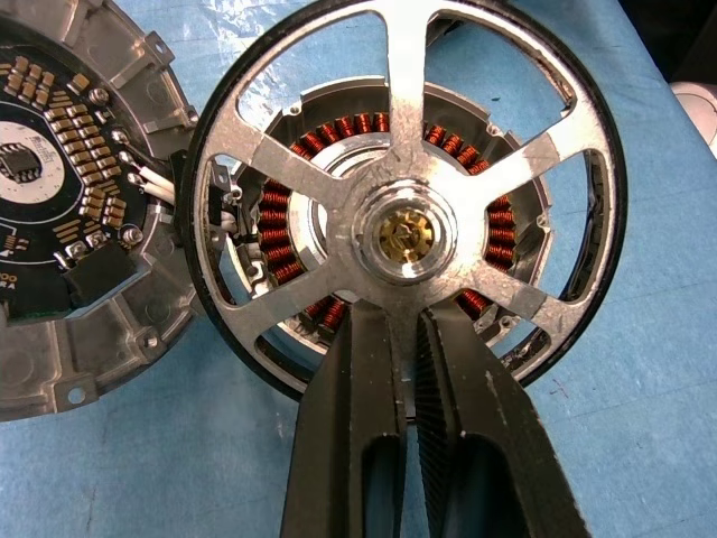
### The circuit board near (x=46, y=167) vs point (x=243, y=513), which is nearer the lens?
The circuit board near (x=46, y=167)

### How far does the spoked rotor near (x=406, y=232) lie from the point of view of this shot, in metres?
0.083 metres

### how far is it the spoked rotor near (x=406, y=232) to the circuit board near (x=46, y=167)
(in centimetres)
7.4 centimetres

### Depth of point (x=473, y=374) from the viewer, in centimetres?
6.9 centimetres

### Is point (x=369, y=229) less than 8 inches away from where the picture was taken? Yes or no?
Yes

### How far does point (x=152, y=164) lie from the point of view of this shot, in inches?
4.1 inches

